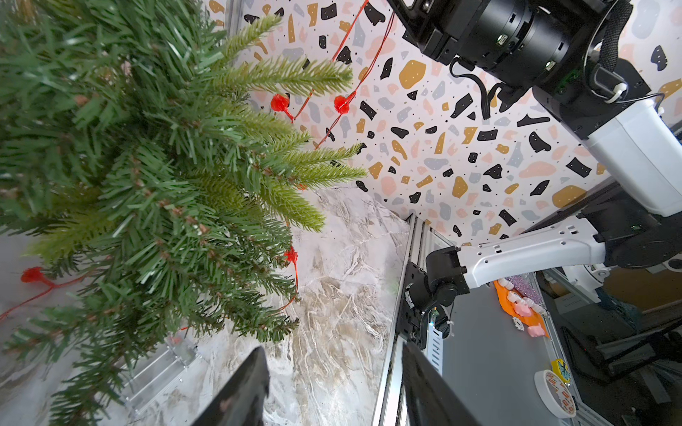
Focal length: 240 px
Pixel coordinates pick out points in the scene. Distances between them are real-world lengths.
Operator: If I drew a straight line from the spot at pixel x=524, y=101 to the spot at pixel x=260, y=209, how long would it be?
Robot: 68.6 cm
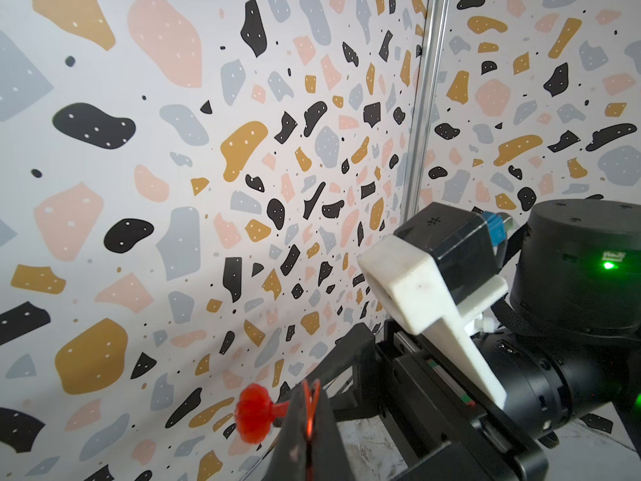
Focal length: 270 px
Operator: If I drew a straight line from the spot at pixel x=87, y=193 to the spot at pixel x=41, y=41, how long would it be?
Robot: 9.3 cm
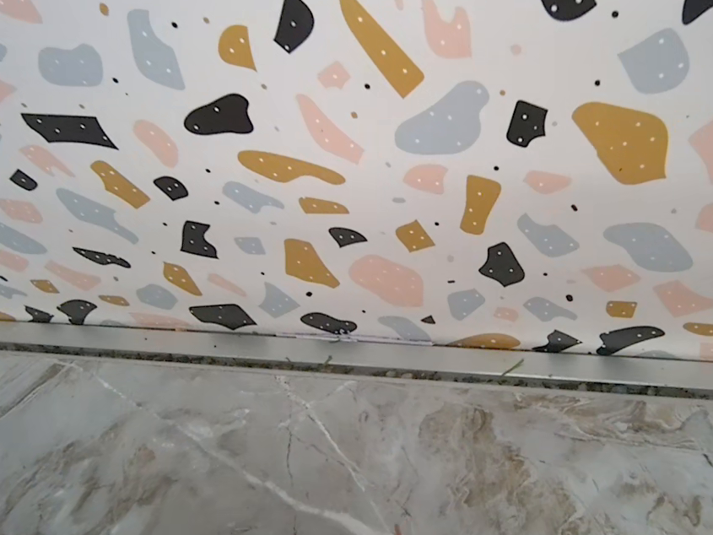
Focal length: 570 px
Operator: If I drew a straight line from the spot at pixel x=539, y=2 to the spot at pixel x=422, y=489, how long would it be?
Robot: 29.8 cm
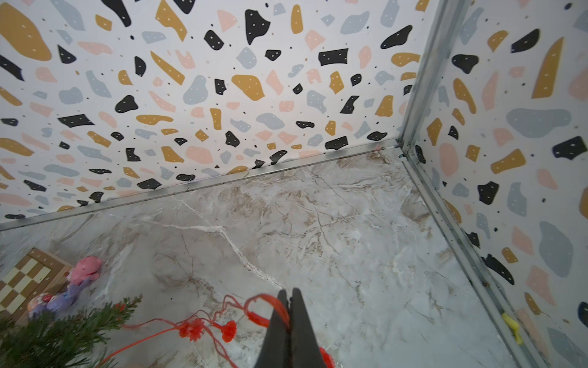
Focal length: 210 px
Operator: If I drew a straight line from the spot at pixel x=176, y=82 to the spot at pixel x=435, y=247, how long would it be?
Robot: 52.5 cm
